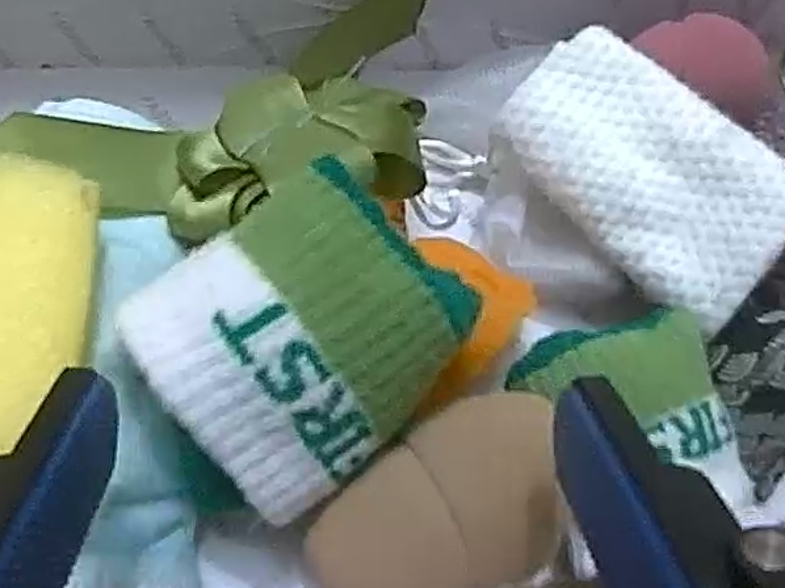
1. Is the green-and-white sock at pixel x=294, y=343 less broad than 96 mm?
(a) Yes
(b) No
(a) Yes
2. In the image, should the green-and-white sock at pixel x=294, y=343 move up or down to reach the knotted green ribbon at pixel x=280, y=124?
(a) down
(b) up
(b) up
